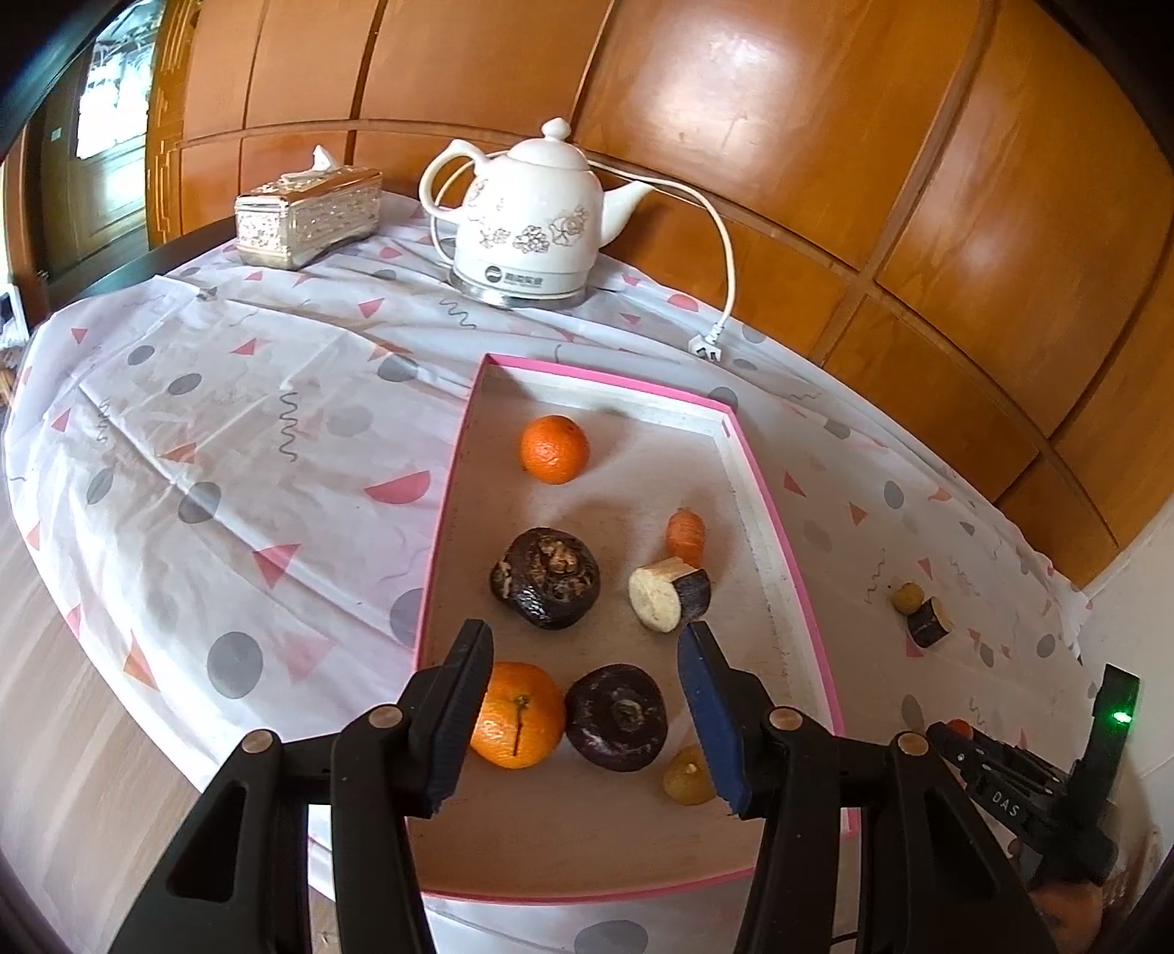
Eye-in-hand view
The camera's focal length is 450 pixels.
Give three numbers, x, y, z, in cm: the position of the white glazed teapot relative to the camera, with axes x right, y down, z forward. Answer: -4.3, -26.5, 34.3
